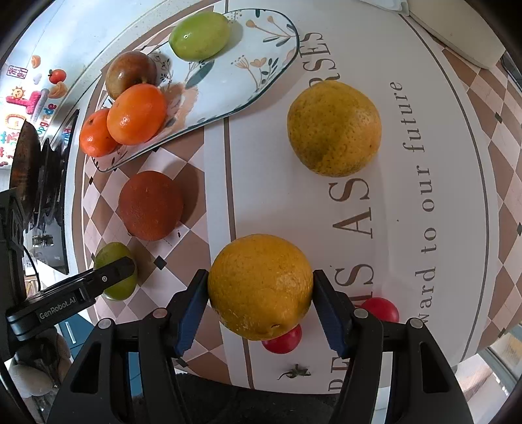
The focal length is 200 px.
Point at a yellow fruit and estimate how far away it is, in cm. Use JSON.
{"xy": [260, 279], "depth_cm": 8.9}
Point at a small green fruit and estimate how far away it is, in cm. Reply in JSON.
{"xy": [115, 250], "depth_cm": 16.3}
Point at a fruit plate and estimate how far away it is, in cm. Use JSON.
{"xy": [204, 92], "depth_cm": 15.5}
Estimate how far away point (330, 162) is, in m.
0.094
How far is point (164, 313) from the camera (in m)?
0.072
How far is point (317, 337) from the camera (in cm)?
13.4
